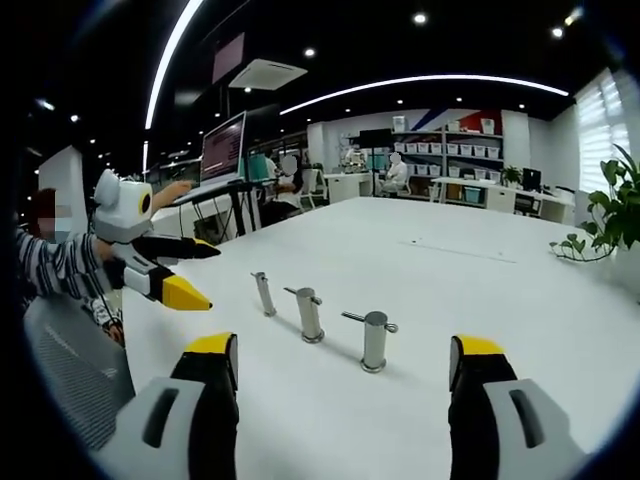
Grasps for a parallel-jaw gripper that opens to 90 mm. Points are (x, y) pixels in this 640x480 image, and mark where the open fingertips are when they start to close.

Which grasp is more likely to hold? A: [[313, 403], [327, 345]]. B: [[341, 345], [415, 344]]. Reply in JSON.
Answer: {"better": "B", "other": "misses"}

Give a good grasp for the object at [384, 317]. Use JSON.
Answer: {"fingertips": [[358, 347], [394, 336]]}

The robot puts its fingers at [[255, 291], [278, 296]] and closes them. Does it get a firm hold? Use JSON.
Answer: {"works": true}

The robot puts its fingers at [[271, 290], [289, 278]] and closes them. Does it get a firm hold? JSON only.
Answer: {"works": false, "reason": "finger_hits_object"}

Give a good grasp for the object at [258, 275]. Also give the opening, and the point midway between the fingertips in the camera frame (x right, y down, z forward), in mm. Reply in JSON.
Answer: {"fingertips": [[254, 287], [277, 302]], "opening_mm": 54, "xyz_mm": [-89, 66, 263]}

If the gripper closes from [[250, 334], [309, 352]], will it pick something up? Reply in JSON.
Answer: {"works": false, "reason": "misses"}

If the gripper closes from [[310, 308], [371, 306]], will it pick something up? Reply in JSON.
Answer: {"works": false, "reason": "finger_hits_object"}

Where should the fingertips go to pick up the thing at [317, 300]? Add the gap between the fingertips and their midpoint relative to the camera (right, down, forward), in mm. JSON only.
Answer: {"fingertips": [[296, 330], [323, 302]], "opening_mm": 53, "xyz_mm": [-24, 76, 217]}

